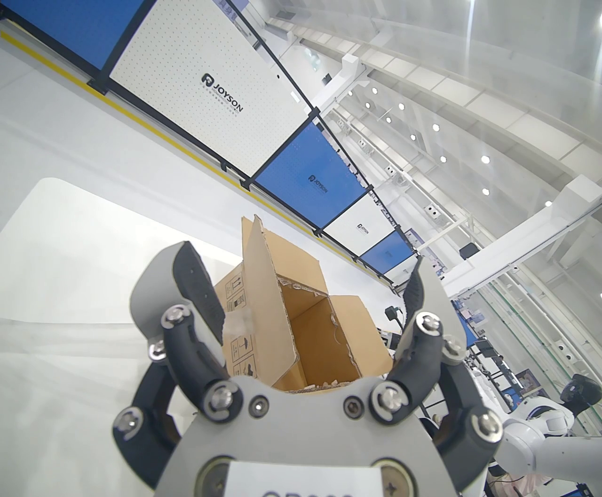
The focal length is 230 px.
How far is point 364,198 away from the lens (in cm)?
336.8

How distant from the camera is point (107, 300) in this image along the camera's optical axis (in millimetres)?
356

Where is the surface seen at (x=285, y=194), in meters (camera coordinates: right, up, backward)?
(-0.262, 0.715, -2.967)

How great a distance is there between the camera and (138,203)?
1.342 m

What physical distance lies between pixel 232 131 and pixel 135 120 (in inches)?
32.51

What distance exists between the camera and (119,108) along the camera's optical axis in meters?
1.734

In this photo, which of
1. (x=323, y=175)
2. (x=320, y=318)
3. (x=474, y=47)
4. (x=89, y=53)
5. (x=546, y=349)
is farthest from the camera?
(x=546, y=349)

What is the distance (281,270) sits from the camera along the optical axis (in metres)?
0.514

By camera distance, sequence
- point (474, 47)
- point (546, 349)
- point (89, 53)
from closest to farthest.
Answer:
point (89, 53) → point (474, 47) → point (546, 349)

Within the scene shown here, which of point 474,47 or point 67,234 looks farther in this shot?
point 474,47

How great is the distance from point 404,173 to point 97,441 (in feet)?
24.795

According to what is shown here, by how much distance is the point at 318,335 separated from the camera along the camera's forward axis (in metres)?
0.619

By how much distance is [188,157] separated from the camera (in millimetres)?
2107

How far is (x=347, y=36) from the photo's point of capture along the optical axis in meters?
6.066

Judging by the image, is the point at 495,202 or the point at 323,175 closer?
the point at 323,175

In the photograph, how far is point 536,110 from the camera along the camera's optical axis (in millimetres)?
3791

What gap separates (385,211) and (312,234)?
50.10 inches

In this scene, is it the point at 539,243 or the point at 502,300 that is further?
the point at 502,300

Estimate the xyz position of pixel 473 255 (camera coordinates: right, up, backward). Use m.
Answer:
(3.842, -0.155, -5.024)

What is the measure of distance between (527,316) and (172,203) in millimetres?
8286

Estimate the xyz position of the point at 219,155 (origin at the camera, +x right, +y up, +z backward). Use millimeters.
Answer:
(-918, 995, -2352)

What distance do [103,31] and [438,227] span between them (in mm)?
7189

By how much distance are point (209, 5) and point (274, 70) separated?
0.669m
